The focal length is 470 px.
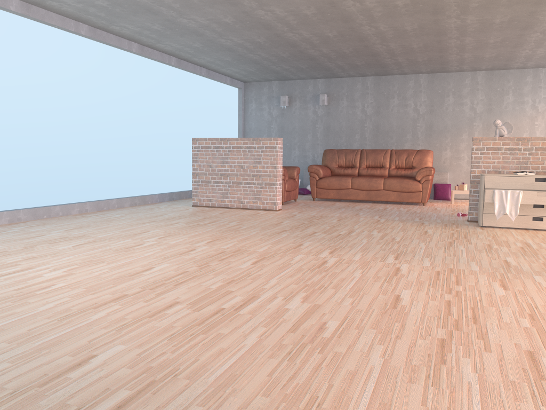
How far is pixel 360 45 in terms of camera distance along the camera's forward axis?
7101mm

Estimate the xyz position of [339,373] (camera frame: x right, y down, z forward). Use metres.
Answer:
(0.24, 0.60, 1.69)

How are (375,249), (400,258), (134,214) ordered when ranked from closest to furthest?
(400,258) → (375,249) → (134,214)

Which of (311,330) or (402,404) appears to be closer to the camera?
(402,404)

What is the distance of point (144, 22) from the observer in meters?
6.07

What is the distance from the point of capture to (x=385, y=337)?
2037 mm

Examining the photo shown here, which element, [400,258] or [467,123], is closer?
[400,258]

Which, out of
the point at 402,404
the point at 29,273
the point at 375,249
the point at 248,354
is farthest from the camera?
the point at 375,249

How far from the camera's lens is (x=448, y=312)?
239cm

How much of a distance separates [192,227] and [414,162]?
4.99 metres

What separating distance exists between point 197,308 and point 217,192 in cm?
486

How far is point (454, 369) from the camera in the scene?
5.69ft

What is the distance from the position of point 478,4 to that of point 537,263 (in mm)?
3108

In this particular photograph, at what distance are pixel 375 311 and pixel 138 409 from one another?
4.36ft

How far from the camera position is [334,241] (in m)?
4.39

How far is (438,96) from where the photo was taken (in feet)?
30.6

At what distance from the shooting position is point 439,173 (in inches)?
366

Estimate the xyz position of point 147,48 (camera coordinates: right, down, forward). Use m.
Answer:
(-1.97, -2.45, 7.44)

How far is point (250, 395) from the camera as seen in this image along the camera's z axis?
1.53 meters

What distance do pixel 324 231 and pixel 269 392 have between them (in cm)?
352

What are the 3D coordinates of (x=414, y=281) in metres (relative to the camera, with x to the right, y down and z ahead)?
(0.89, 0.48, 2.98)

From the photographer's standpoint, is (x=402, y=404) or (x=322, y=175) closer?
(x=402, y=404)

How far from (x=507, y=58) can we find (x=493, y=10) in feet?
9.52
